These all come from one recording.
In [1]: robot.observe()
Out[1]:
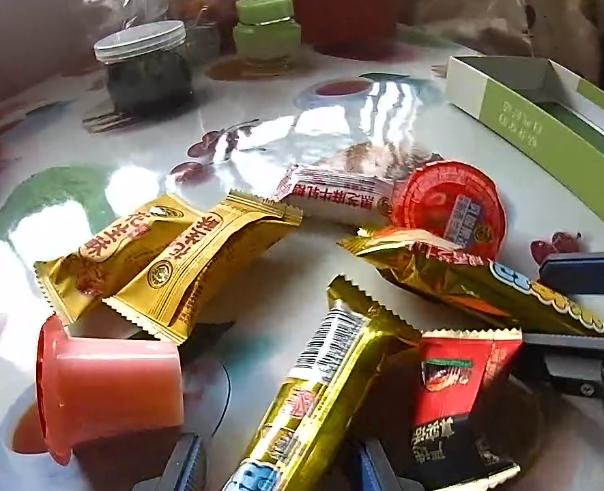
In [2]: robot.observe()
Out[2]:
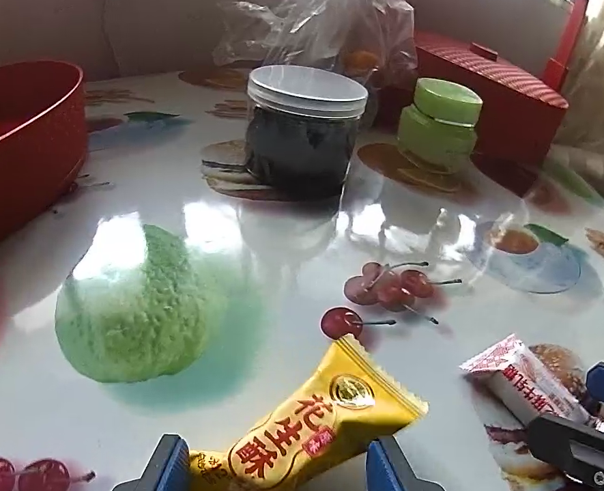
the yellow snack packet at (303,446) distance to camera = 0.108 m.
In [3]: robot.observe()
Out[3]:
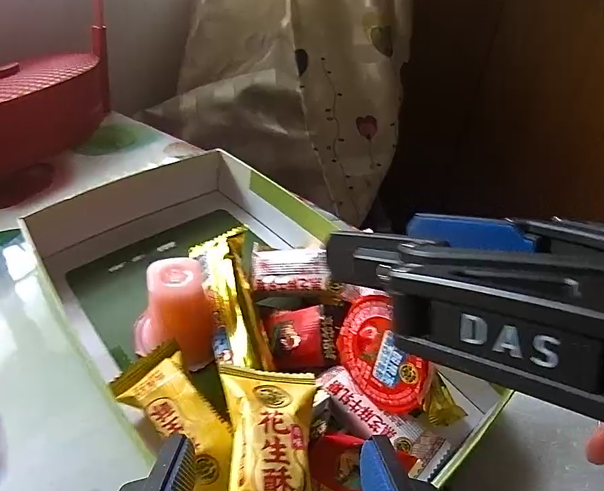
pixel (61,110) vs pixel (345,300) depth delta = 0.155 m.
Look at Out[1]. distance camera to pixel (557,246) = 0.188 m.
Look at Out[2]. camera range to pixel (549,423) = 0.123 m.
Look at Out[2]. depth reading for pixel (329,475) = 0.123 m.
